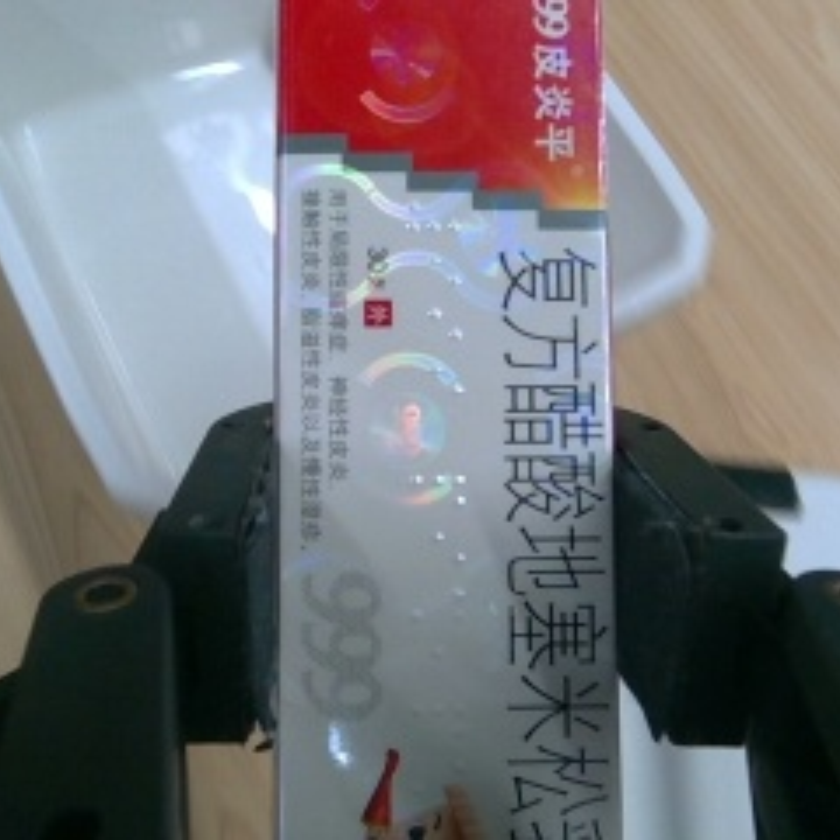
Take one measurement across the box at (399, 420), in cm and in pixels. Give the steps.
Physical size ≈ 3.7 cm
Opposite edges: (278, 420), (607, 420)
Size in pixels = 607 − 278 = 329 px
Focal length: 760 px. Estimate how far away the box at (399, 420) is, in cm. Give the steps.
Distance = focal length × physical size ÷ size in pixels = 760 × 3.7 ÷ 329 = 8.5 cm
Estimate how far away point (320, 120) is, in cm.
8.3
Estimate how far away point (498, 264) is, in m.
0.082
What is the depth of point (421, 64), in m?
0.082
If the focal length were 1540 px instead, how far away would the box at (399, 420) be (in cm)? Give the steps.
Distance = focal length × physical size ÷ size in pixels = 1540 × 3.7 ÷ 329 = 17.3 cm
